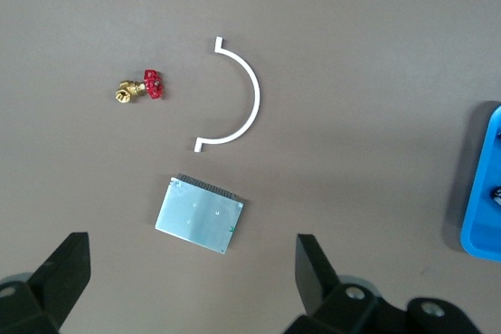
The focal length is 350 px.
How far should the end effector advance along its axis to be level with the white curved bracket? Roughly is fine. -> 43 centimeters.
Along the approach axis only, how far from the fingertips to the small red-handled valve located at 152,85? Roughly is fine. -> 42 centimeters.
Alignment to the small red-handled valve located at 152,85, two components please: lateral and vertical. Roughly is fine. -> 9 centimeters left / 8 centimeters up.
